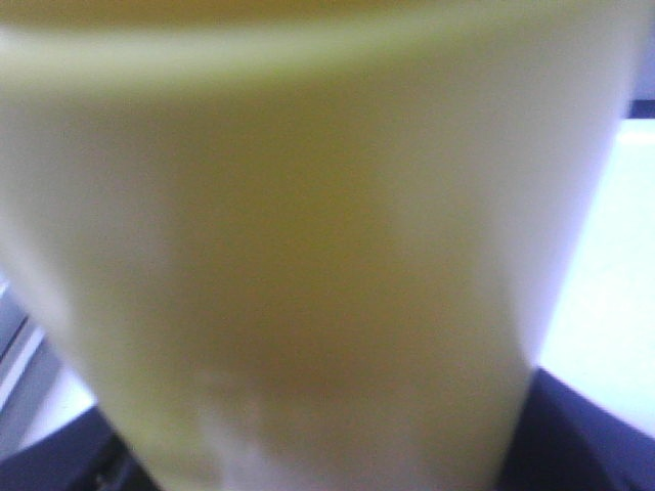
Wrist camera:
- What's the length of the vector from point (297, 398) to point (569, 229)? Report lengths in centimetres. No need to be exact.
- That's roughly 14 cm.
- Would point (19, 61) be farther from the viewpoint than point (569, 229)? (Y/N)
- N.
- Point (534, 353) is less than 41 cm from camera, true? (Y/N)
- Y.
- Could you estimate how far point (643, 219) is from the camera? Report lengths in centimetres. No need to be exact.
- It's about 23 cm away.
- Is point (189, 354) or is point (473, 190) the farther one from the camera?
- The more distant is point (473, 190).
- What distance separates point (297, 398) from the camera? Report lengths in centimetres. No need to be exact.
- Approximately 7 cm.
